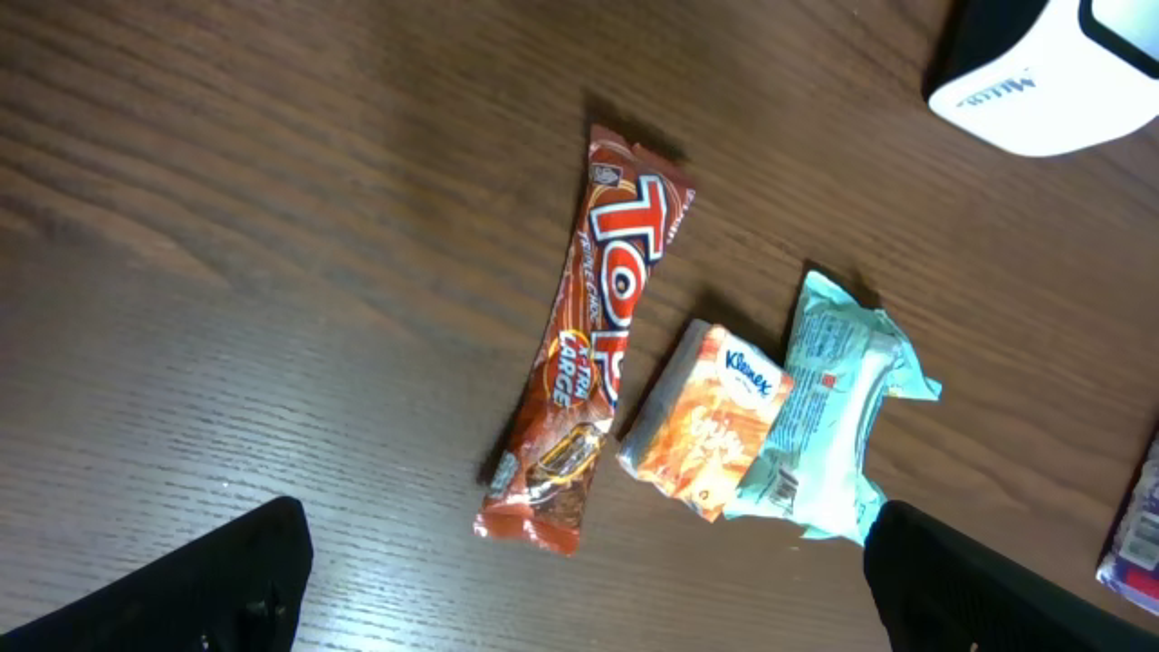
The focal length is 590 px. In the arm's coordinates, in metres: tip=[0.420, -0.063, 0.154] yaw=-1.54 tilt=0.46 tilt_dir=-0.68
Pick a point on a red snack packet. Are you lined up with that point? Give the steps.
Red snack packet: pixel (638, 198)
Where the gripper would land: (462, 366)
Gap right in the image ~ 0.064 m
Gap up in the image ~ 0.068 m
Image right, in the arm's axes = (cos(yaw), sin(yaw)) = (cos(-1.54), sin(-1.54)) = (0.031, -1.000)
Image up, in the arm's axes = (-sin(yaw), cos(yaw)) = (1.000, 0.031)
Move = gap right * image right + gap up * image up = 0.064 * (0.031, -1.000) + 0.068 * (1.000, 0.031) = (0.070, -0.062) m
Goal = tip + move = (0.420, -0.063) + (0.070, -0.062) = (0.490, -0.125) m
Length of the move = sqrt(0.070**2 + (-0.062)**2) = 0.094 m
Lined up (within 0.02 m)? 0.094 >= 0.02, so no
